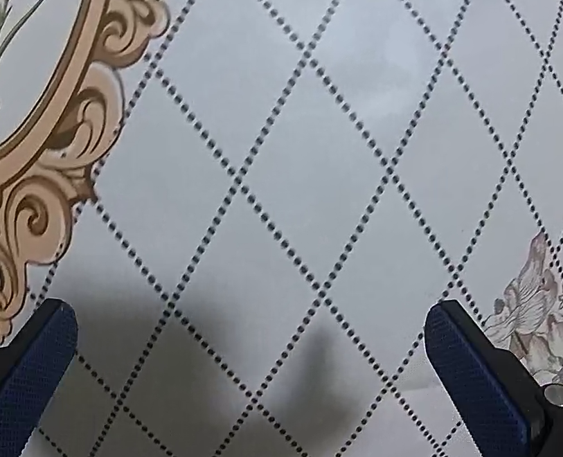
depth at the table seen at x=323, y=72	177 millimetres
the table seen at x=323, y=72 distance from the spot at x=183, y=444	194 millimetres
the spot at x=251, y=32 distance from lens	172 millimetres
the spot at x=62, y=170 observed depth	173 millimetres
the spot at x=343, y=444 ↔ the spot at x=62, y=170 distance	195 millimetres
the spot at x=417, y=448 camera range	211 millimetres
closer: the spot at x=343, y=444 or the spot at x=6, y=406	The spot at x=6, y=406
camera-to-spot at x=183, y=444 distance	198 millimetres
